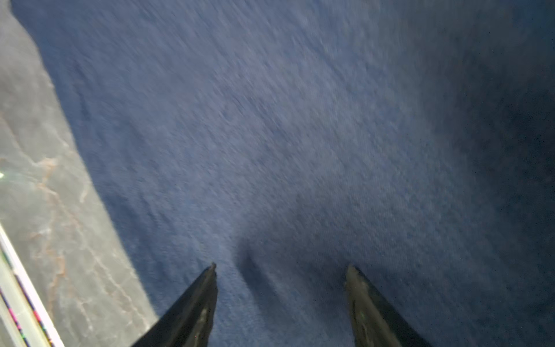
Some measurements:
Along the gripper's axis, how far is the denim ahead of the jaws? 0.031 meters.
Based on the wrist camera, what up or down move of the end effector aligns it with the denim? Up: 0.056 meters.
Test item: indicate whether the denim is located left or right of the gripper. Right.
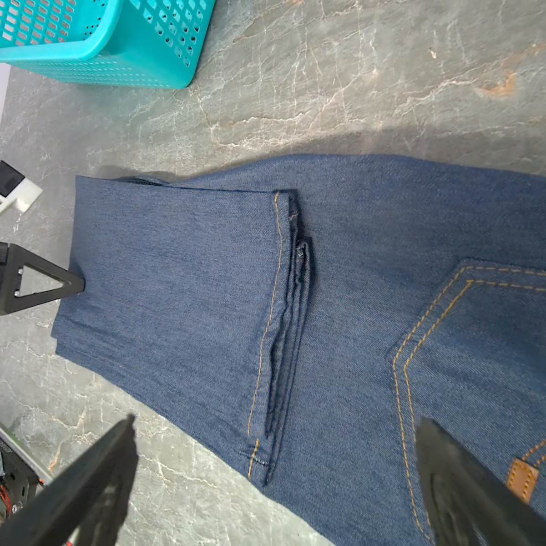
Along the gripper's axis, how far is the denim ahead of the jaws? 0.122 meters.
Test item: indicate whether the denim is located left or right of the gripper. Right.
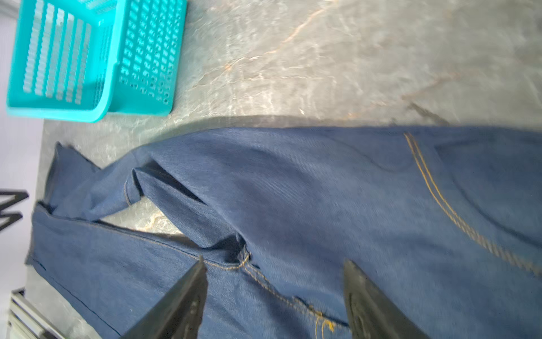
Along the gripper's axis, how far is the trousers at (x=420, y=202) ahead of the jaws? 0.073 meters.
Test item: indicate whether the orange stitching at (x=495, y=250) is located left or right of the gripper. Right.
